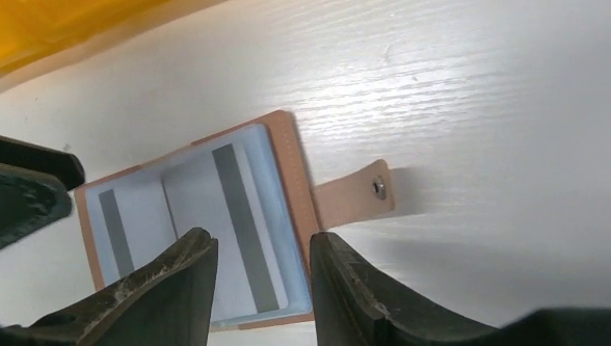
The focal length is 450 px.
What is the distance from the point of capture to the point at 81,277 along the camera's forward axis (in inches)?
11.13

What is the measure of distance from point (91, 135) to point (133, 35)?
0.225 feet

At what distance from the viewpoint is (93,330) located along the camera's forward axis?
0.203 ft

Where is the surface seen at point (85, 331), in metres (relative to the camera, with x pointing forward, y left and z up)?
(0.062, 0.032, -0.023)

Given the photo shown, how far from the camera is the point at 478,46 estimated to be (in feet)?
0.633

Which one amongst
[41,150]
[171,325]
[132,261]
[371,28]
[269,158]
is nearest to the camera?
[171,325]

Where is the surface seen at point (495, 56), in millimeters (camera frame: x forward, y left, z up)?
(191, -77, 47)

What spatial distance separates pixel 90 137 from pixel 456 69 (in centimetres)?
21.7

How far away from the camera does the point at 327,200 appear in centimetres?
21.9

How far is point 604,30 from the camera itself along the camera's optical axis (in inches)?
6.96

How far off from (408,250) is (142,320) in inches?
5.98

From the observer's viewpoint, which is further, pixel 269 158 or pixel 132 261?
pixel 132 261

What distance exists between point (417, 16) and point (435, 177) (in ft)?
0.232

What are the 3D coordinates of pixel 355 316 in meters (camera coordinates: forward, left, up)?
(0.080, -0.009, -0.026)

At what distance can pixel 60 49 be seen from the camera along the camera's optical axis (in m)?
0.283

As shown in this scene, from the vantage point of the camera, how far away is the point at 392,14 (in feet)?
0.674

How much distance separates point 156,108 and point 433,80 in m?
0.153

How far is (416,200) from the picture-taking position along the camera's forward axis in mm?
203

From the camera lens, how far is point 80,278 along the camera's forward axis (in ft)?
0.930

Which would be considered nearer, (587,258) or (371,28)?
(587,258)

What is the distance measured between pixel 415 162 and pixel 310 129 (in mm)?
52

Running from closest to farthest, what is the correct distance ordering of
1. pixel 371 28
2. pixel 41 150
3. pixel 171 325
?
pixel 171 325 → pixel 41 150 → pixel 371 28
